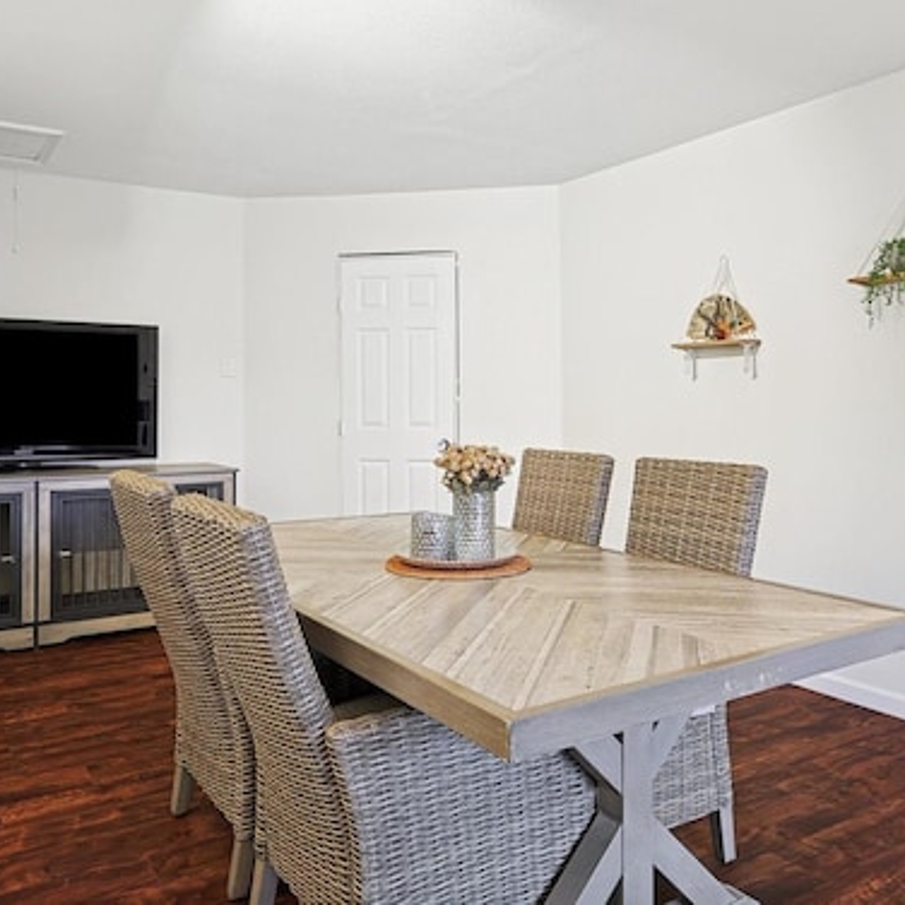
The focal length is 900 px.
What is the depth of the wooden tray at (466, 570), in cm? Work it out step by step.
Edge pixels: (384, 568), (531, 568)
Real size: about 36.9 cm
Size in the image = 531 - 384 = 147 px
Distance from the camera = focal length * real size / size in the image = 900 * 36.9 / 147 = 225.9 cm
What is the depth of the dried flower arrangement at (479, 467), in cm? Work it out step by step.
Edge pixels: (433, 461), (513, 470)
Real size: about 20.7 cm
Size in the image = sqrt((513 - 433)^2 + (470 - 461)^2) = 81 px
Distance from the camera = focal length * real size / size in the image = 900 * 20.7 / 81 = 230.0 cm
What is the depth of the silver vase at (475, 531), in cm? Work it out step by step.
Edge pixels: (474, 490), (475, 563)
Real size: about 18.9 cm
Size in the image = sqrt((475 - 474)^2 + (563 - 490)^2) = 73 px
Distance from the camera = focal length * real size / size in the image = 900 * 18.9 / 73 = 233.0 cm
